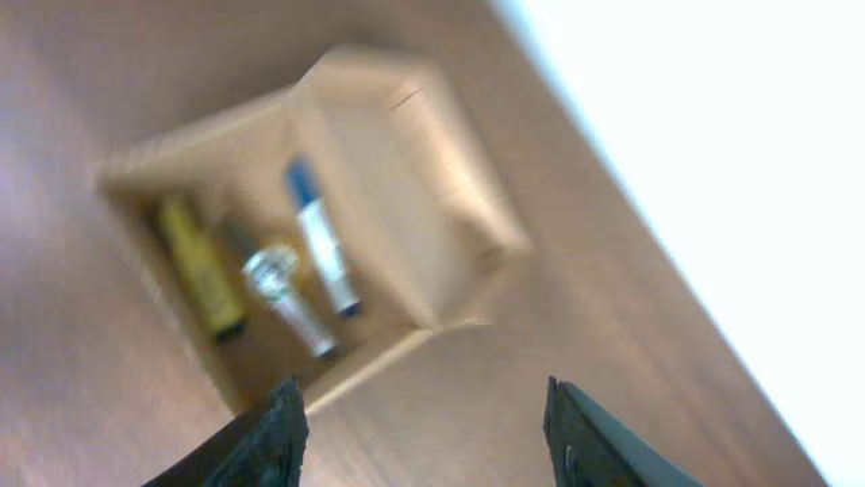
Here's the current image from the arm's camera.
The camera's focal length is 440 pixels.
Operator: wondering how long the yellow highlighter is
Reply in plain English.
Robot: Measured end to end, the yellow highlighter is approximately 119 mm.
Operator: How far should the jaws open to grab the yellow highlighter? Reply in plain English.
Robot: A grasp on the yellow highlighter requires a jaw opening of about 29 mm.
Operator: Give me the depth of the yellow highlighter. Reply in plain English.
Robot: In camera coordinates, the yellow highlighter has a depth of 336 mm.
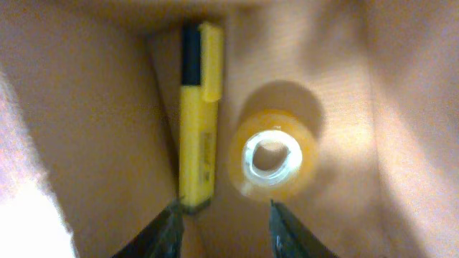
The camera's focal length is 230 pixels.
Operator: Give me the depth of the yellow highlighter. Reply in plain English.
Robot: In camera coordinates, the yellow highlighter has a depth of 135 mm.
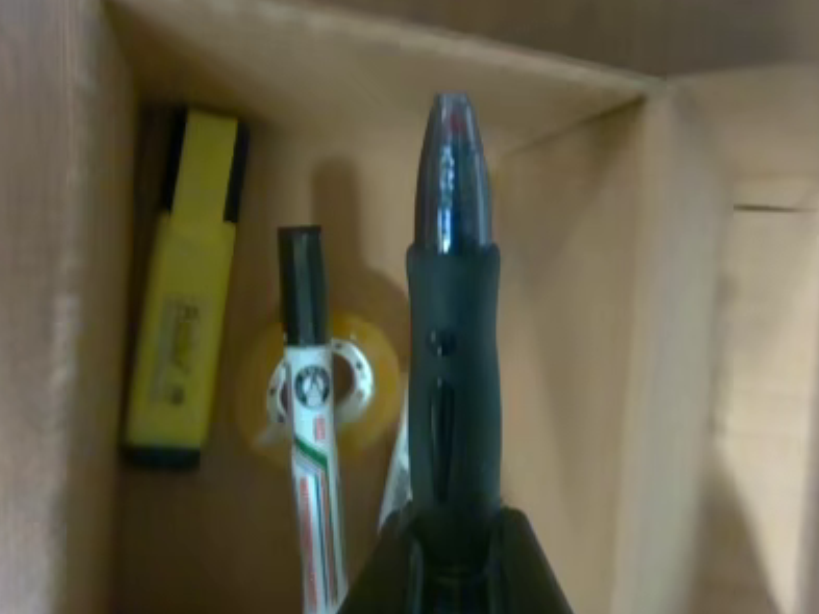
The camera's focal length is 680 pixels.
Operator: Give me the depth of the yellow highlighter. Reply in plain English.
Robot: In camera coordinates, the yellow highlighter has a depth of 215 mm.
